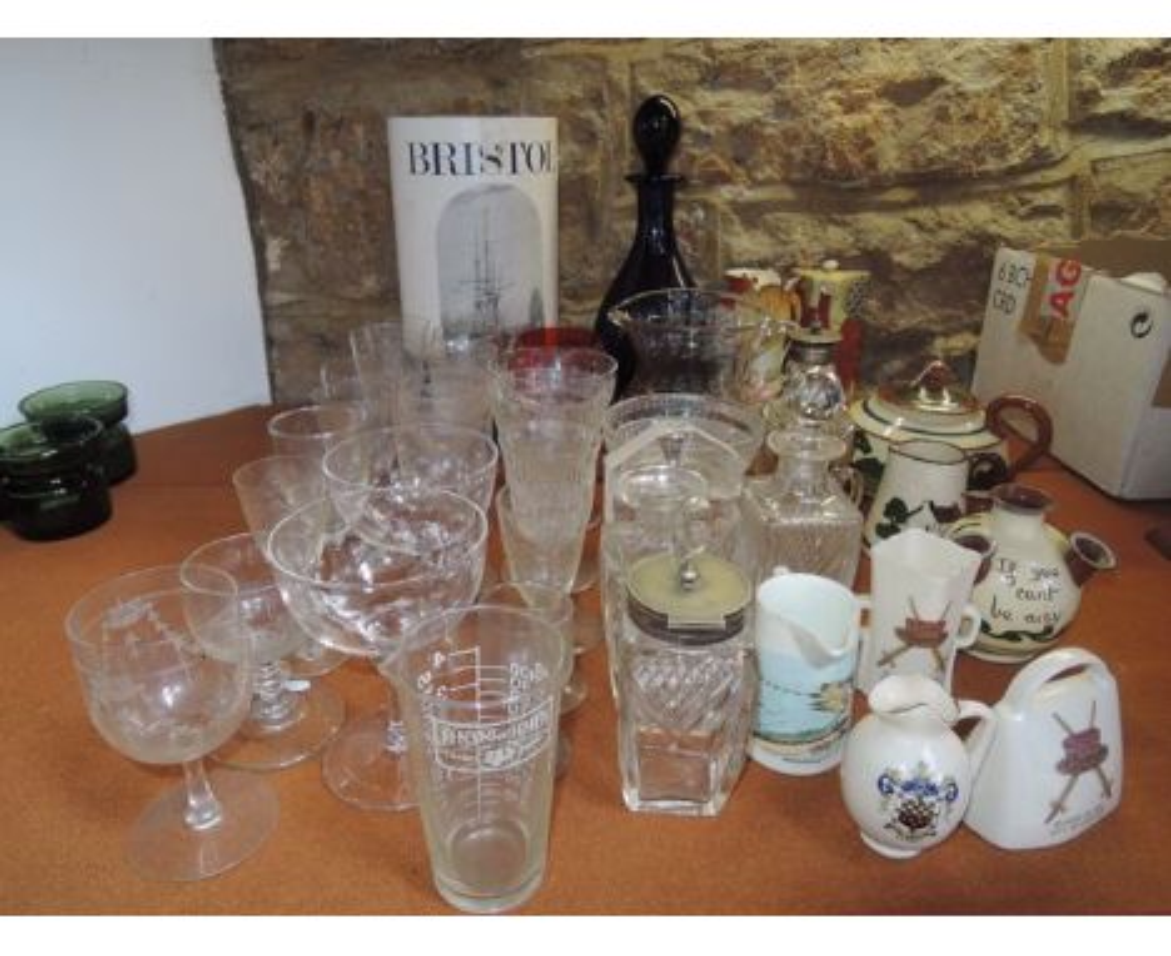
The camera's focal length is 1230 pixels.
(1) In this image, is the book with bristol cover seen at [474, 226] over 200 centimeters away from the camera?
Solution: no
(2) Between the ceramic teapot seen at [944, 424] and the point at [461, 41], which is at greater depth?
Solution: point at [461, 41]
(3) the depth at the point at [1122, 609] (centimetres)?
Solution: 95.6
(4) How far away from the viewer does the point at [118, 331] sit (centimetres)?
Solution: 122.9
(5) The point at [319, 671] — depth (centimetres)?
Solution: 90.4
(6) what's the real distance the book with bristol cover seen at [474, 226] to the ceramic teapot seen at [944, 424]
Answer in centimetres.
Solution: 45.6
